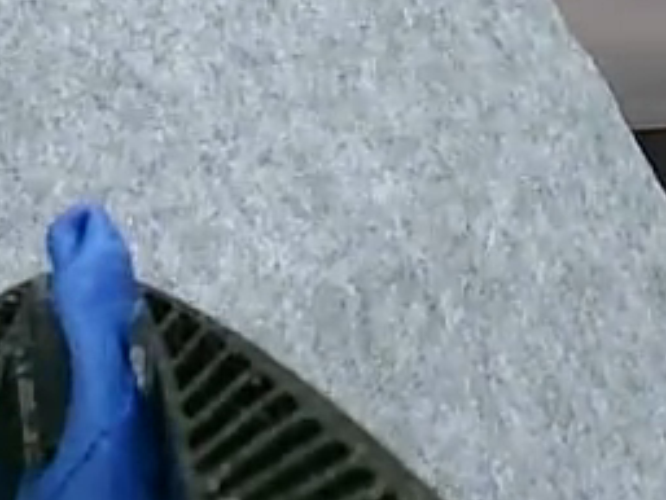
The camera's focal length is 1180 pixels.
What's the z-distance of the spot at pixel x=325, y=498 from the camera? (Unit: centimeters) I'd estimate 10.4 cm.
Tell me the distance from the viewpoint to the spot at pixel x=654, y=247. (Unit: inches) 14.0 in or so.
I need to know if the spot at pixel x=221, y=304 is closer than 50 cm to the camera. yes
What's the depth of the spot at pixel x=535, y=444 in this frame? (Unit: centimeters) Its depth is about 32.5 cm.
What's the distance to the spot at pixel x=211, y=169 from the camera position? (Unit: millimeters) I'd say 271 mm.
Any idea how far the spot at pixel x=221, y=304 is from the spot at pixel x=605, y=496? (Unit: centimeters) Estimated: 12.7 cm.
